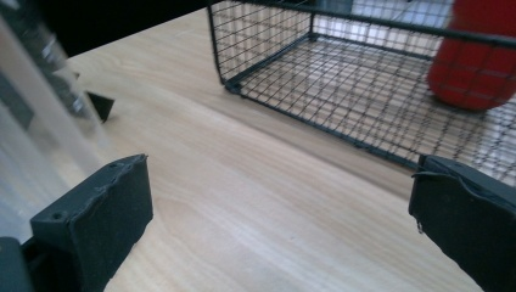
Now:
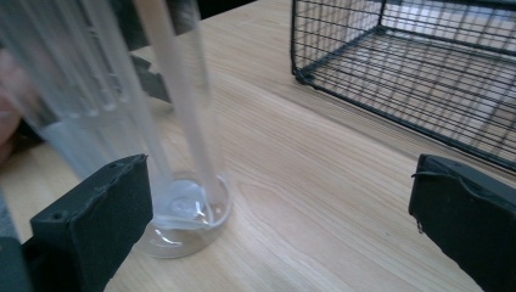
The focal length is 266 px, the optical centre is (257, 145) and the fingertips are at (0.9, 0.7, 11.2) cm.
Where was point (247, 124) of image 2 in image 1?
[172, 137]
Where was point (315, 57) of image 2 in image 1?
[246, 66]
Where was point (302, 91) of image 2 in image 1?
[231, 101]
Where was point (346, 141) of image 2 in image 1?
[266, 149]
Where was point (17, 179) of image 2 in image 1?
out of view
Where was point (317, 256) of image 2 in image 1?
[222, 265]
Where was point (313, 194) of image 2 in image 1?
[227, 203]
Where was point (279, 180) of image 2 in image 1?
[196, 193]
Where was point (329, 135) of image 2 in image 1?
[250, 144]
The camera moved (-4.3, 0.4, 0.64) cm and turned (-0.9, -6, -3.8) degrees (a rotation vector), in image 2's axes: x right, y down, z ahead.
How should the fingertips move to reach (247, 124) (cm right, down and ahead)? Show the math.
Match in image 1: (172, 137)
Lens distortion: small
Without the rotation = (172, 137) rotated by (0.9, 6, 3.8) degrees = (203, 129)
Shift in x = 203 − 247 = -44 px
Pixels from centre = 203 − 257 = -54 px
Depth = (focal length × move right − pixels from centre × move ahead) ÷ shift = (266 × (-4.3) − (-54) × 0.64) ÷ (-44) = (-1143.8 − (-34.56)) ÷ (-44) = -1109.24 ÷ (-44) = 25.2 cm
Right of the camera = (x − centre x) × depth ÷ focal length = (247 − 257) × 25.2 ÷ 266 = -0.9 cm
Down from the camera = (y − centre y) × depth ÷ focal length = (124 − 145) × 25.2 ÷ 266 = -2.0 cm
From the fingertips = (right, down, depth) − fingertips = (-0.9, -2.0, 25.2) − (0.9, 0.7, 11.2) = (-1.8, -2.7, 14.0) cm
Between the fingers? no
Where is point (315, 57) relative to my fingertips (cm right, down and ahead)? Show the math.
Match in image 1: (246, 66)
Lens distortion: small
Without the rotation = (246, 66) rotated by (0.9, 6, 3.8) degrees = (279, 62)
Shift in x = 279 − 315 = -36 px
Pixels from centre = 279 − 257 = 22 px
Depth = (focal length × move right − pixels from centre × move ahead) ÷ shift = (266 × (-4.3) − 22 × 0.64) ÷ (-36) = (-1143.8 − 14.08) ÷ (-36) = -1157.88 ÷ (-36) = 32.2 cm
Right of the camera = (x − centre x) × depth ÷ focal length = (315 − 257) × 32.2 ÷ 266 = 7.0 cm
Down from the camera = (y − centre y) × depth ÷ focal length = (57 − 145) × 32.2 ÷ 266 = -10.7 cm
From the fingertips = (right, down, depth) − fingertips = (7.0, -10.7, 32.2) − (0.9, 0.7, 11.2) = (6.1, -11.4, 21.0) cm
Between the fingers? no
